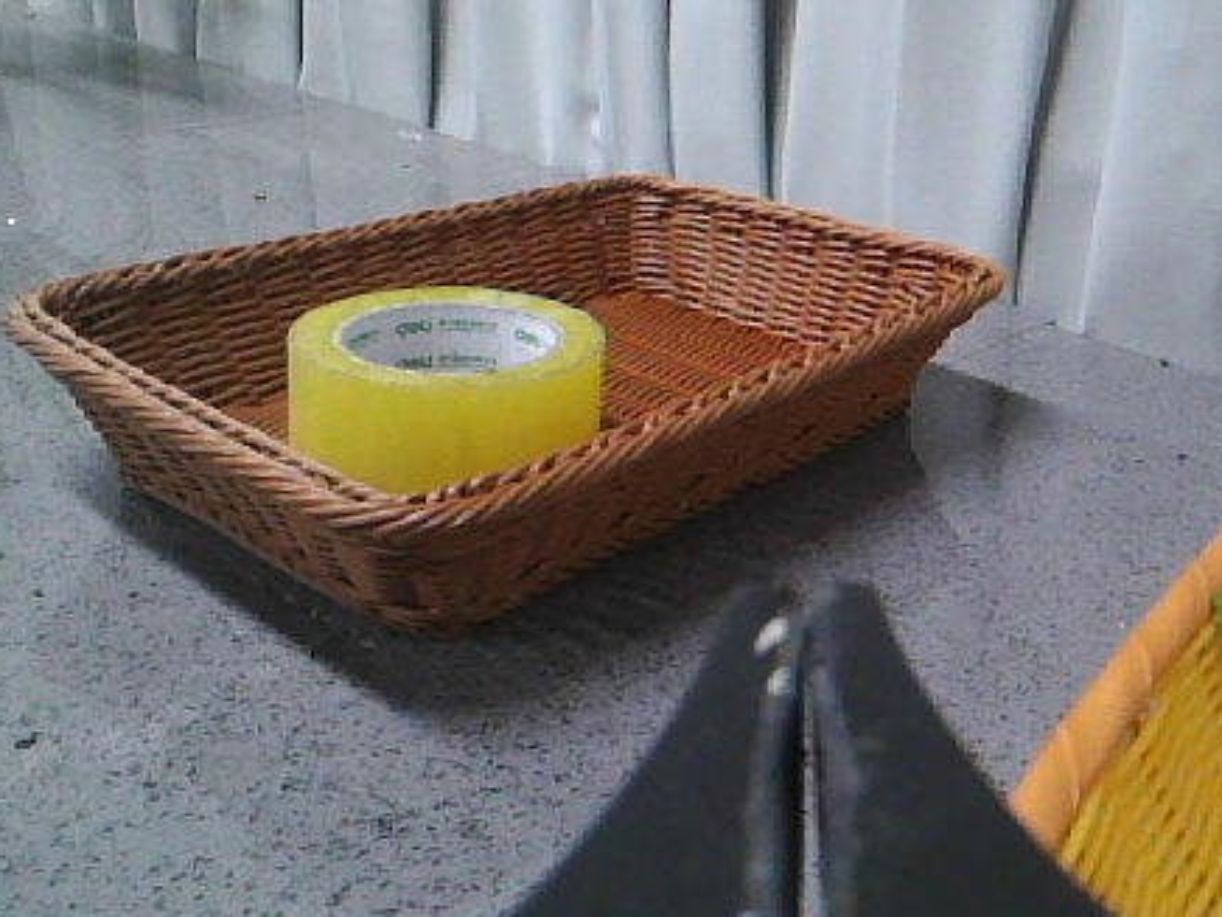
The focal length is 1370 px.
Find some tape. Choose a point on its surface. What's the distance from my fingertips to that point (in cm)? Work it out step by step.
Where the fingertips would meet: pixel (809, 680), depth: about 11.7 cm
Tape: pixel (419, 391), depth: about 44.5 cm
Forward = object depth - fingertip depth = 44.5 - 11.7 = 32.8 cm
Right of the fingertips: about -12.5 cm
Down from the fingertips: about -0.5 cm
Distance = sqrt(forward^2 + right^2 + down^2) = sqrt(32.8^2 + (-12.5)^2 + (-0.5)^2) = 35.1 cm
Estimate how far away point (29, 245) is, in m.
0.75
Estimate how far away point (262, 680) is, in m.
0.40
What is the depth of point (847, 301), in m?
0.65
